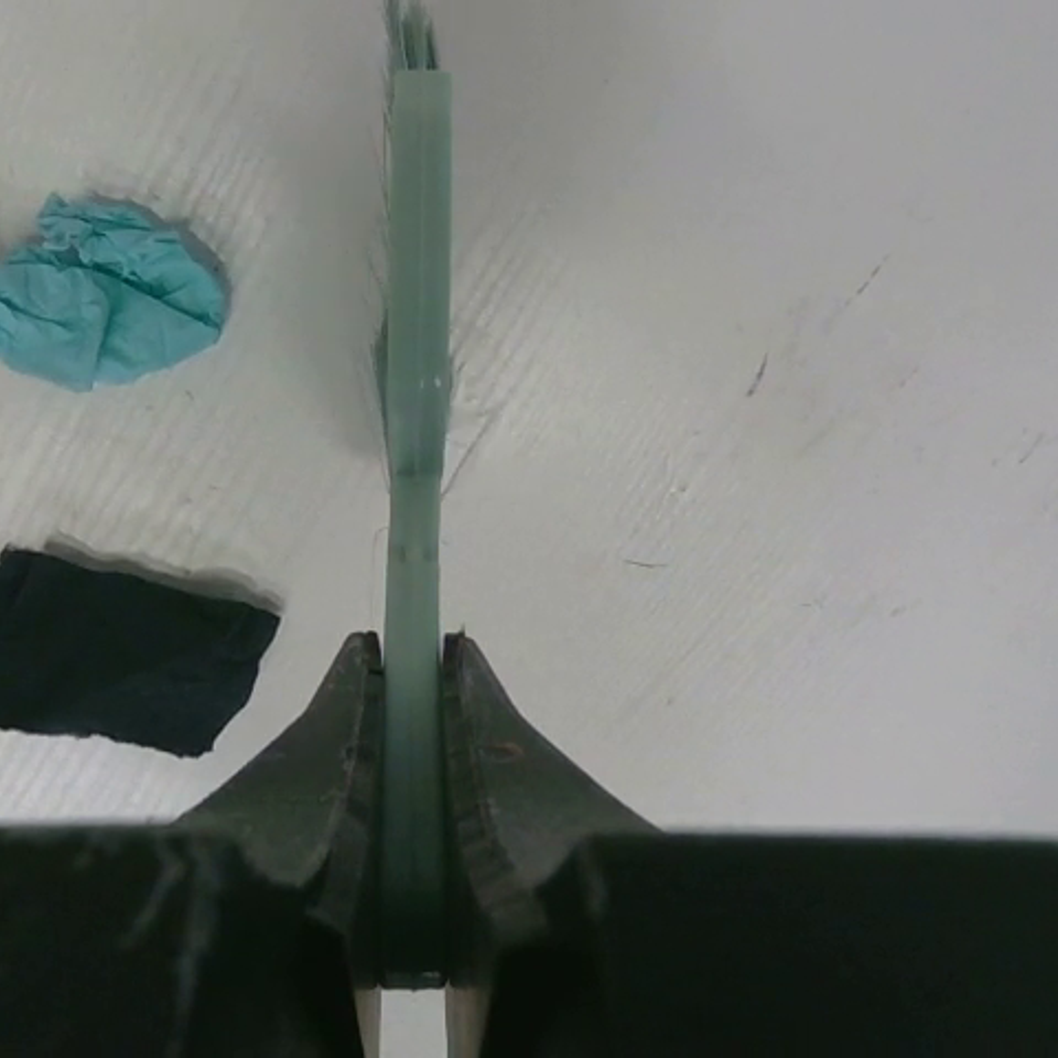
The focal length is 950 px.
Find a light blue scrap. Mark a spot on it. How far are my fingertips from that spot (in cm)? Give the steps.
Where the fingertips would meet: pixel (416, 651), depth ≈ 14.9 cm
Light blue scrap: pixel (95, 309), depth ≈ 24.4 cm
Forward = object depth − fingertip depth = 24.4 − 14.9 = 9.5 cm
Right of the fingertips ≈ -8.3 cm
Down from the fingertips ≈ -7.6 cm
Distance = √(forward² + right² + down²) = √(9.5² + (-8.3)² + (-7.6)²) = 14.7 cm
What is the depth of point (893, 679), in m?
0.343
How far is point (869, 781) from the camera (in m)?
0.363
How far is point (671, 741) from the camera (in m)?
0.344
